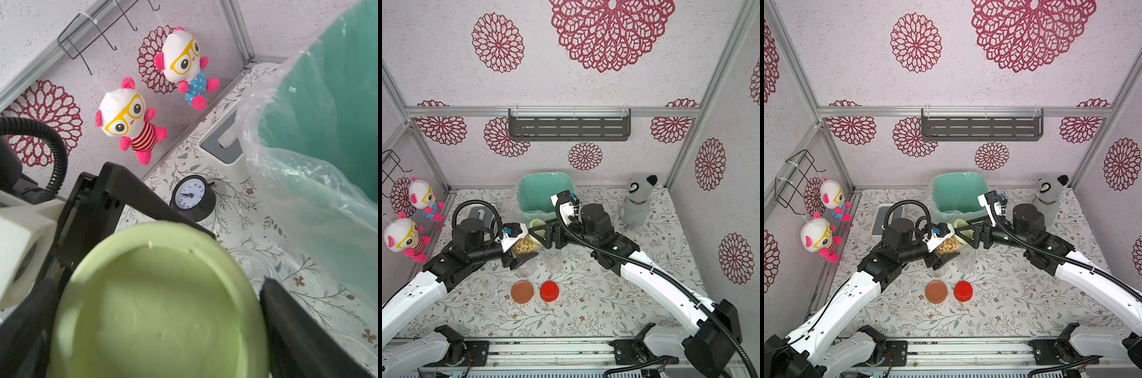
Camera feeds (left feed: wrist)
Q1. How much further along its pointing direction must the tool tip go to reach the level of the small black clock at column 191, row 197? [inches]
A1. 14.1 in or so.

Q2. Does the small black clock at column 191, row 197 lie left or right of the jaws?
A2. Hmm, right.

